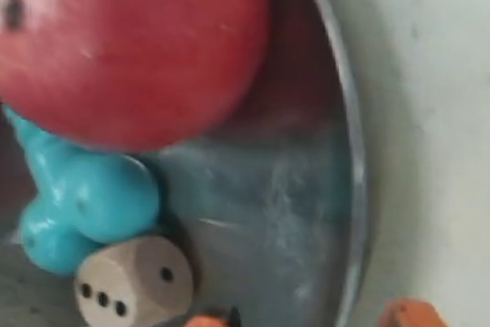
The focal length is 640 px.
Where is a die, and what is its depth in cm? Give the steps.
Position in the image: (134, 285)
Edge pixels: (116, 245), (151, 326)
Size in pixels = √((151 - 116)² + (326 - 245)²) = 88 px
Real size ≈ 2.9 cm
Depth = focal length · real size / size in pixels = 640 · 2.9 / 88 = 21.1 cm
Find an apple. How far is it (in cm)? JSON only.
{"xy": [111, 12], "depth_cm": 14.3}
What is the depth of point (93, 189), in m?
0.206
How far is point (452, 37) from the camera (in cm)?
18.3
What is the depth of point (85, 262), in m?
0.210
